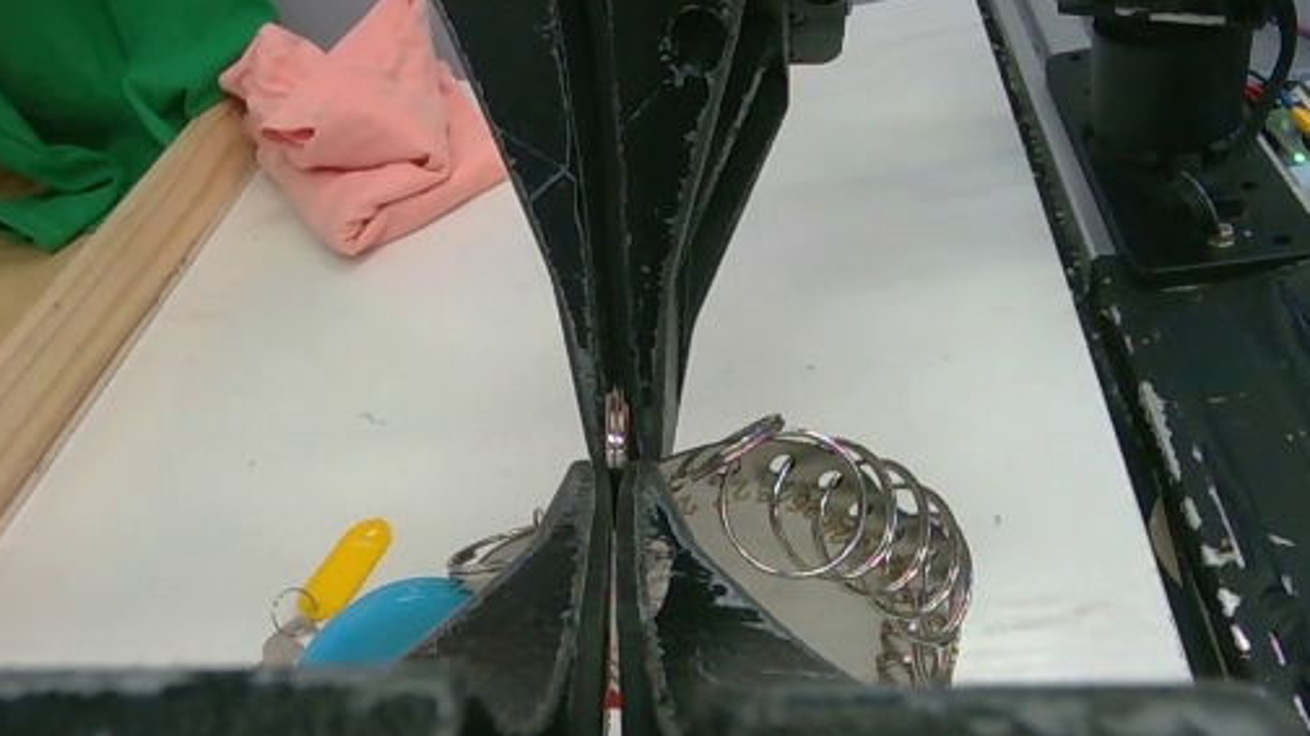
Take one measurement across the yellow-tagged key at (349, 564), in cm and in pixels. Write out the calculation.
Real size ≈ 4.6 cm
Edges: (310, 615), (384, 520)
Size in the image = √((384 − 310)² + (615 − 520)²) = 120 px
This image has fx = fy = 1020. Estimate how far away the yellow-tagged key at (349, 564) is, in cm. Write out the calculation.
Depth = focal length × real size / size in the image = 1020 × 4.6 / 120 = 39.1 cm
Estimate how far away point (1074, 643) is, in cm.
29.6
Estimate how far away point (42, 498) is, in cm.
47.9
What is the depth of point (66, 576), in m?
0.43
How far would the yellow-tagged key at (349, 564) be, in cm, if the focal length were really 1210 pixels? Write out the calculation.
Depth = focal length × real size / size in the image = 1210 × 4.6 / 120 = 46.4 cm
